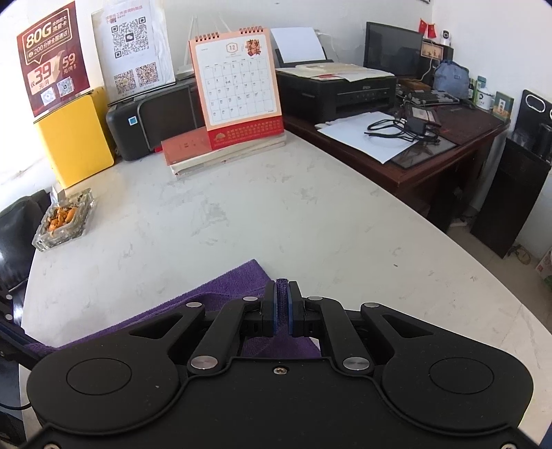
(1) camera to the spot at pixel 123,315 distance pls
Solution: 27.4 cm
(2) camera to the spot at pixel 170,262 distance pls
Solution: 34.0 cm
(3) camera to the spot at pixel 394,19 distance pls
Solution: 101.6 cm
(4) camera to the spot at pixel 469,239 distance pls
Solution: 133.6 cm
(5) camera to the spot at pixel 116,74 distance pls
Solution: 52.2 cm
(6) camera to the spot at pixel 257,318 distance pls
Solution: 8.8 cm
